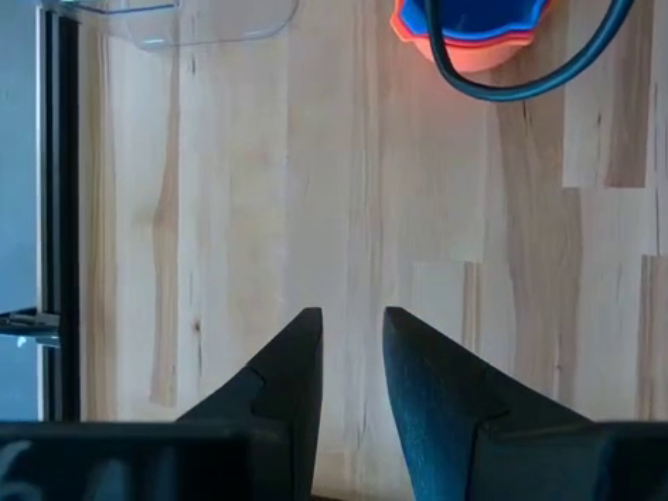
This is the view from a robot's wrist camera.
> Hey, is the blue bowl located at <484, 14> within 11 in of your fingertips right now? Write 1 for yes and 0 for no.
1
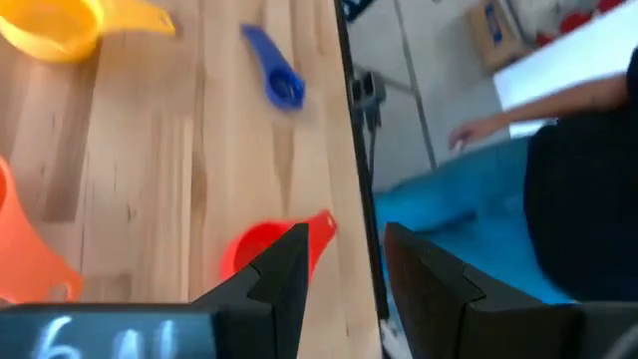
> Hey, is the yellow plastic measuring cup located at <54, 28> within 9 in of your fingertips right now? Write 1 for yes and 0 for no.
0
